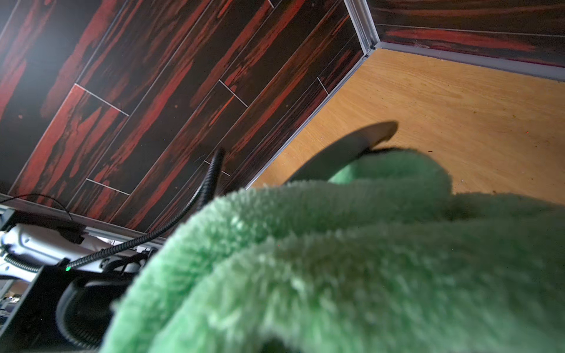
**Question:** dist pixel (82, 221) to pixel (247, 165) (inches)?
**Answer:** 21.8 in

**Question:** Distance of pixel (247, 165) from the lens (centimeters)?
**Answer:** 76.5 cm

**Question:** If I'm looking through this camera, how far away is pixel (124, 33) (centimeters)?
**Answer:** 44.9 cm

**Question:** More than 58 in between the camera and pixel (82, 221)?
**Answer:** no

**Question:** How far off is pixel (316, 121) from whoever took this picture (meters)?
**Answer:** 0.636 m

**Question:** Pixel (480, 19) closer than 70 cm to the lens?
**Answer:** yes

